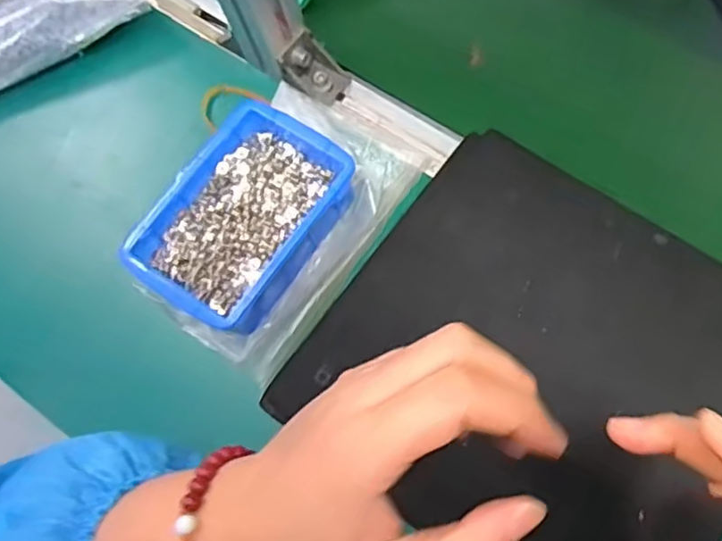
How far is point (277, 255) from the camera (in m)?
0.430
